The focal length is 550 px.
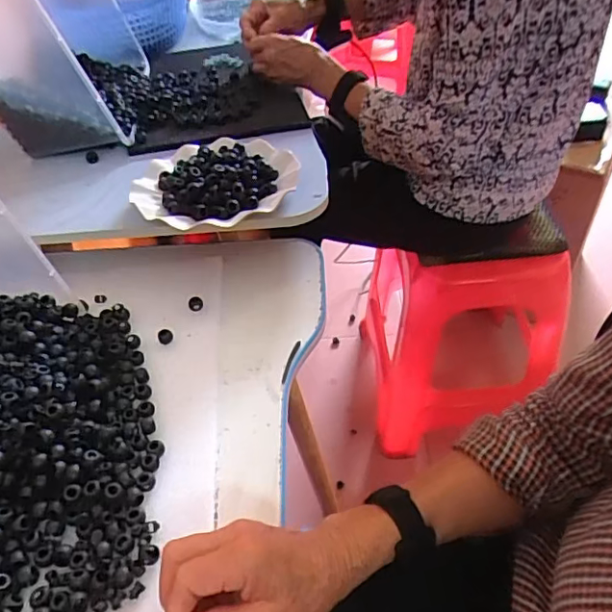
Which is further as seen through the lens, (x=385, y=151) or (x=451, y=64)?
(x=385, y=151)

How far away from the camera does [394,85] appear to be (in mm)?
2079

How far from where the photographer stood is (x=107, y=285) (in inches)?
24.85

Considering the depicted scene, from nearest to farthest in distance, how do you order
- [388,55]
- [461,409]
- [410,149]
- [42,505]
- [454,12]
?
[42,505] → [454,12] → [410,149] → [461,409] → [388,55]

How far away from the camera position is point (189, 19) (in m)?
1.04

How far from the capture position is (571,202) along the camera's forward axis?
108.7cm

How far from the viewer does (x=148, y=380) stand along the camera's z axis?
529 mm

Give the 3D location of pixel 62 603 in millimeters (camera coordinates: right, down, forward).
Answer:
(-175, 213, 392)

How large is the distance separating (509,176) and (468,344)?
28.37 inches

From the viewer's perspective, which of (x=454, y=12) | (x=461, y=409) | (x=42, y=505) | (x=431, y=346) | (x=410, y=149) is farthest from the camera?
(x=461, y=409)

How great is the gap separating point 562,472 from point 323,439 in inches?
32.37

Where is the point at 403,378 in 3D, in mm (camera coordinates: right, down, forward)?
(180, 134, 1008)

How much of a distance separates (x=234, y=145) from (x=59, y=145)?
0.26 meters

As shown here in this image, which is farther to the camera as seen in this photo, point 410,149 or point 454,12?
point 410,149

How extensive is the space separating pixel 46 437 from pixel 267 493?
188 millimetres

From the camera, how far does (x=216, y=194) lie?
0.59 meters

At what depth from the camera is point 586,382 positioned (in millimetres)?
380

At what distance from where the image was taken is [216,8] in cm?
102.2

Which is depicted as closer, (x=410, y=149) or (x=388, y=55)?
(x=410, y=149)

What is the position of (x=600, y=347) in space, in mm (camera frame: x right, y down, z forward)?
(200, 28, 372)

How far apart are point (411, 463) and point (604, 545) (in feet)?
2.68

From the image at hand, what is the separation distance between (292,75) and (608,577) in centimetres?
69.9

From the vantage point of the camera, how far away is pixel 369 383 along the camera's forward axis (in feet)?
4.33
